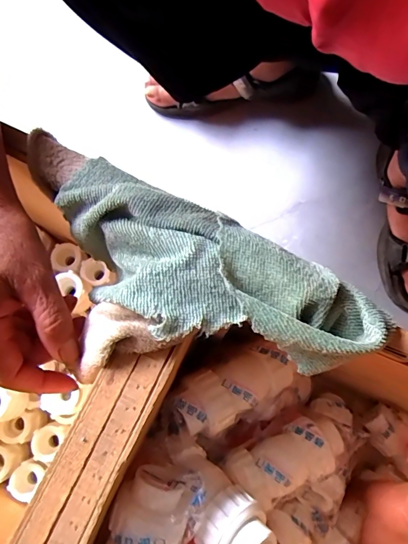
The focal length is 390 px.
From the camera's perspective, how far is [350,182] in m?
0.563

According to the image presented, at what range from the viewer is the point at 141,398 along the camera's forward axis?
0.234 metres

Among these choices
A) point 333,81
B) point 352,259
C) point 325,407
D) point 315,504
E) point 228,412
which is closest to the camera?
point 228,412

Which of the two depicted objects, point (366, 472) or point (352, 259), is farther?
point (352, 259)

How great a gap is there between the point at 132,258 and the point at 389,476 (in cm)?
37.6

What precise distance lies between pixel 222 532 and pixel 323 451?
122 millimetres

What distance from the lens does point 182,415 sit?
30.3 cm

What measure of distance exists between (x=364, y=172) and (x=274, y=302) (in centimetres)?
42.1

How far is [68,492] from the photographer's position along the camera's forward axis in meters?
0.220

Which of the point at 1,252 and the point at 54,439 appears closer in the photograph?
the point at 1,252

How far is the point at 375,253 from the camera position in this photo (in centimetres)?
53.9

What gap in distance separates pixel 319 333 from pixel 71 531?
176mm

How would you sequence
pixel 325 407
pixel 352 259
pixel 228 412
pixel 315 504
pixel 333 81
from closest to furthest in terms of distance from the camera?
pixel 228 412, pixel 315 504, pixel 325 407, pixel 352 259, pixel 333 81

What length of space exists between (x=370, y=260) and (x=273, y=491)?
1.113 ft

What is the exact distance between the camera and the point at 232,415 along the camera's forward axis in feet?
1.037

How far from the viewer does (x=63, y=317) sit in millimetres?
245

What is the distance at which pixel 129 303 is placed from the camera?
0.756 feet

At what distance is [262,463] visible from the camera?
12.86 inches

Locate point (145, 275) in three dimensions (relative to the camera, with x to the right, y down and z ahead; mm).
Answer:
(-35, 2, 231)

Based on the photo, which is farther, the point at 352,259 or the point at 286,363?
the point at 352,259

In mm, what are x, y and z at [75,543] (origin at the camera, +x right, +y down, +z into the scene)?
(-71, 150, 214)

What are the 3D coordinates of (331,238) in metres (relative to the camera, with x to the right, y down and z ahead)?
(0.177, -0.047, 0.543)

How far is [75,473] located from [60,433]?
234mm
